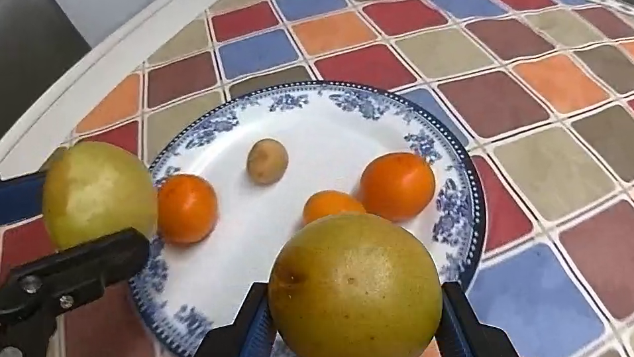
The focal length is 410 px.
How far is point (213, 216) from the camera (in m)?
0.23
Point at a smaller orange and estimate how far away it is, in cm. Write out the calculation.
Location: (324, 202)
Edge pixels: (303, 209), (355, 199)
Apparent size = √((355 − 303)² + (209 − 199)²) = 53 px
Physical size ≈ 2.8 cm
Distance from the camera = focal length × physical size ÷ apparent size = 410 × 2.8 ÷ 53 = 21.7 cm
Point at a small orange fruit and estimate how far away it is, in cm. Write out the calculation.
Location: (399, 184)
Edge pixels: (363, 172), (432, 197)
Apparent size = √((432 − 363)² + (197 − 172)²) = 73 px
Physical size ≈ 4.0 cm
Distance from the camera = focal length × physical size ÷ apparent size = 410 × 4.0 ÷ 73 = 22.5 cm
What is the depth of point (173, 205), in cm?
21.3
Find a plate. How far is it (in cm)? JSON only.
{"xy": [332, 128], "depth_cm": 28.0}
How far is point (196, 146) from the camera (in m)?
0.27
